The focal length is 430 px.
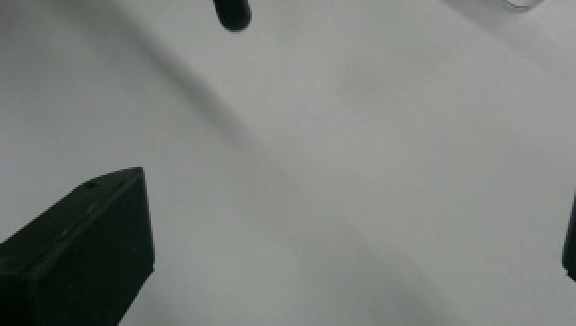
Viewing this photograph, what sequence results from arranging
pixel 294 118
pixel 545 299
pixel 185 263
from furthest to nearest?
pixel 294 118 > pixel 185 263 > pixel 545 299

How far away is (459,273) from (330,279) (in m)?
0.050

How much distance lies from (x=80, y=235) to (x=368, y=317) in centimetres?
11.8

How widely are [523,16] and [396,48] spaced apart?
0.226 feet

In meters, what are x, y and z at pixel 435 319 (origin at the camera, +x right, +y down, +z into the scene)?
(0.054, 0.057, 0.155)

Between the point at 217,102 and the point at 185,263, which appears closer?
the point at 185,263

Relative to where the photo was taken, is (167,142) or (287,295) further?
(167,142)

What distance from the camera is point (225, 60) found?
22.9 cm

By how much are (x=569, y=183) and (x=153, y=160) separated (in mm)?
182

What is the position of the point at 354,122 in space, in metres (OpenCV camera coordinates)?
(0.031, -0.019, 0.199)

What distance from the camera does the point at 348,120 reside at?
0.201 metres

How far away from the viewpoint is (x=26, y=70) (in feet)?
0.807

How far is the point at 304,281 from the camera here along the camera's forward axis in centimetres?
16.8

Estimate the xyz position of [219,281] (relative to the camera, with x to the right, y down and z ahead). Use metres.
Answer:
(-0.027, 0.047, 0.174)

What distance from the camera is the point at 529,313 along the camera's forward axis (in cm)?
15.1

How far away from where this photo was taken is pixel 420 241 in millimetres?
169

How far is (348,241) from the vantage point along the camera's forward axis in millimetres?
173

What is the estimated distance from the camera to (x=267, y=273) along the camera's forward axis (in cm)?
17.2

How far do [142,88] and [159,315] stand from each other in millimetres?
116

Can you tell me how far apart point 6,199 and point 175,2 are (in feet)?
0.449

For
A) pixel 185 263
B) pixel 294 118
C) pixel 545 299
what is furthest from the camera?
pixel 294 118

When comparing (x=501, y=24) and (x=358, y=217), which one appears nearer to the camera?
(x=358, y=217)

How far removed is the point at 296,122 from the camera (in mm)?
204
